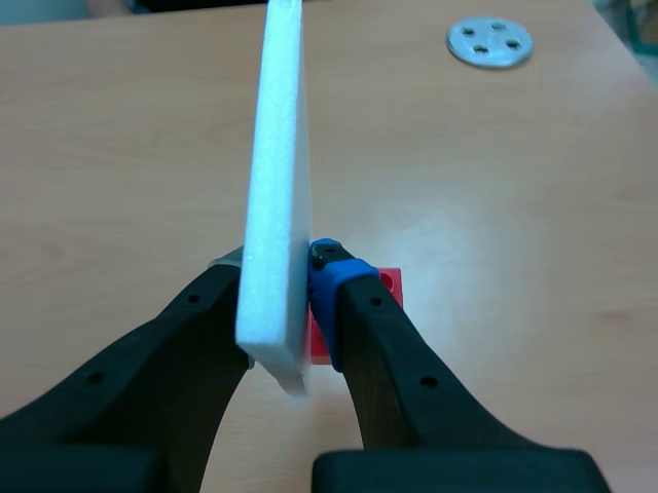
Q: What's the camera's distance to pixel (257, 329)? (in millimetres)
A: Pixel (257, 329) is at a depth of 68 millimetres.
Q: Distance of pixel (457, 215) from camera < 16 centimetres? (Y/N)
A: N.
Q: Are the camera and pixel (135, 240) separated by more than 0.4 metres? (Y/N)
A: N.
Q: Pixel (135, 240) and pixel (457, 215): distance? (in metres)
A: The vector from pixel (135, 240) to pixel (457, 215) has a length of 0.220 metres.
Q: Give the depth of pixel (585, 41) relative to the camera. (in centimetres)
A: Looking through the camera, pixel (585, 41) is about 37.8 centimetres away.
